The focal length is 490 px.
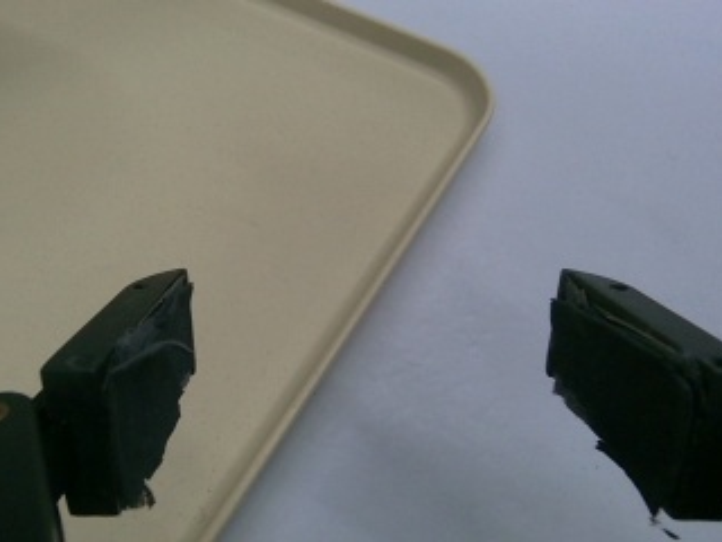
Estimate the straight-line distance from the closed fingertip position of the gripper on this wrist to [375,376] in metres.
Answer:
0.058

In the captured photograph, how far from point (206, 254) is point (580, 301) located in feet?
0.432

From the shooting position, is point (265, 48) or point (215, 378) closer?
point (215, 378)

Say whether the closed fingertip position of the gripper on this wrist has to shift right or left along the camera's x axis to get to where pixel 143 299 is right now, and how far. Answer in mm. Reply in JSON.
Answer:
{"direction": "left", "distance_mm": 38}

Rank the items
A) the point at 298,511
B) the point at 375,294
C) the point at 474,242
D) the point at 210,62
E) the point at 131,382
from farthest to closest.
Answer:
1. the point at 210,62
2. the point at 474,242
3. the point at 375,294
4. the point at 298,511
5. the point at 131,382

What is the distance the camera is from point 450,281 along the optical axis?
7.19 inches

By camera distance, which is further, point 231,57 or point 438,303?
point 231,57

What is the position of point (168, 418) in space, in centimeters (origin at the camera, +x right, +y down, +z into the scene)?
(-3.2, 2.5, 7.9)

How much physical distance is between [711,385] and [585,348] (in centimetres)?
2.2

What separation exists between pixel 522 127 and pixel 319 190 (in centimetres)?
9.7

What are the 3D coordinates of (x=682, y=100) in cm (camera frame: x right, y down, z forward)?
(15.0, -8.0, 23.9)

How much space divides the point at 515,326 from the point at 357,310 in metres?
0.058

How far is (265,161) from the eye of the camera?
7.88 inches

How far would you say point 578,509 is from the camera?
0.151m

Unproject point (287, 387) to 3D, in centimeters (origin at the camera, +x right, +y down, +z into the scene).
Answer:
(-2.4, 3.8, 15.7)

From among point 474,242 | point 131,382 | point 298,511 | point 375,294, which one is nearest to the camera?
point 131,382

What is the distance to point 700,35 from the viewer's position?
0.264 metres

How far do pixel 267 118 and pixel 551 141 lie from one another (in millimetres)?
125

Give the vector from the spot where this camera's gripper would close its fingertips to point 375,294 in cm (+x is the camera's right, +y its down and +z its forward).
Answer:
(0.4, 0.2, 5.7)

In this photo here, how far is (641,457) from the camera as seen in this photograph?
0.245 feet

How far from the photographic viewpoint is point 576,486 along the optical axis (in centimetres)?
15.4

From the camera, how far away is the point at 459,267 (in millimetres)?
186

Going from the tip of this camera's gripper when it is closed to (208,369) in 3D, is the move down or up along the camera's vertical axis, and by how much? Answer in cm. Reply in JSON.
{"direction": "down", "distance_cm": 2.6}

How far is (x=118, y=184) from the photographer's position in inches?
7.45

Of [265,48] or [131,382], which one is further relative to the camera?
[265,48]

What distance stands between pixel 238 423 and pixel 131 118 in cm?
14.0

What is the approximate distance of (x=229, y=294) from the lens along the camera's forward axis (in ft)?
0.561
